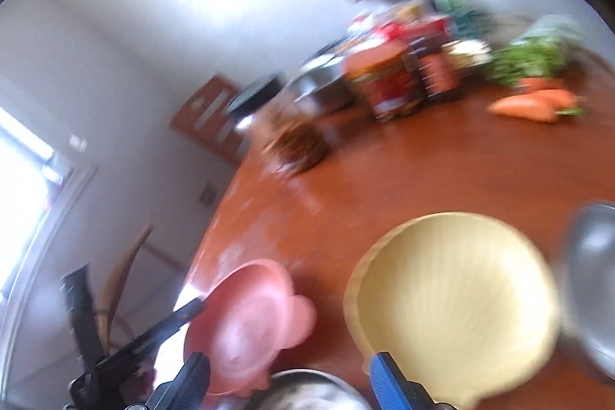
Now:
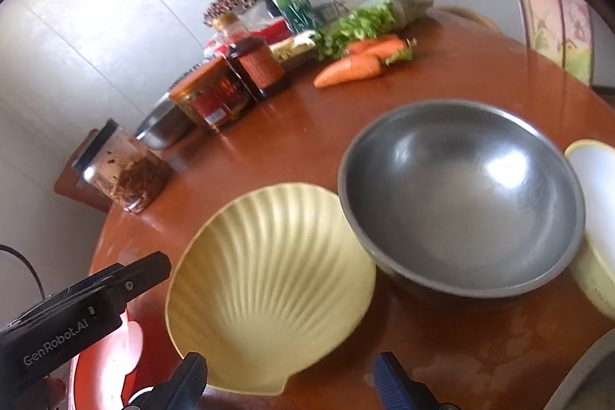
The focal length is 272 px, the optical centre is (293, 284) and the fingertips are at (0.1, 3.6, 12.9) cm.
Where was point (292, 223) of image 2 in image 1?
[490, 258]
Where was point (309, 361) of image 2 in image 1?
[489, 388]
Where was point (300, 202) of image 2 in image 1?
[500, 242]
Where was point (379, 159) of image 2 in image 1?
[575, 233]
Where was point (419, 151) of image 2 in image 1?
[609, 245]
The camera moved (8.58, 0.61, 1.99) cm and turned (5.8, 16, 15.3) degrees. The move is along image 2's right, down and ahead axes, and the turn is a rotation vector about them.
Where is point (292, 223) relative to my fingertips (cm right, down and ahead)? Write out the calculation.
In image 1: (490, 258)
Lens distortion: too large to triangulate
Depth ~ 18.4 cm
Right of the camera = (x - centre x) * depth / focal length = (292 - 293) * 18.4 / 272 = -0.1 cm
Down from the camera = (y - centre y) * depth / focal length = (223 - 284) * 18.4 / 272 = -4.1 cm
Offset = (right, down, depth) - fingertips = (-0.1, -4.1, 18.4) - (0.1, 3.6, 12.9) = (-0.2, -7.7, 5.5) cm
Would the fingertips close on that exact spot? no
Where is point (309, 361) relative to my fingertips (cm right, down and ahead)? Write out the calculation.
In image 1: (489, 388)
Lens distortion: too large to triangulate
Depth ~ 14.2 cm
Right of the camera = (x - centre x) * depth / focal length = (309 - 293) * 14.2 / 272 = 0.8 cm
Down from the camera = (y - centre y) * depth / focal length = (361 - 284) * 14.2 / 272 = 4.0 cm
Offset = (right, down, depth) - fingertips = (0.8, 4.0, 14.2) - (0.1, 3.6, 12.9) = (0.7, 0.4, 1.3) cm
Would the fingertips close on that exact spot? maybe
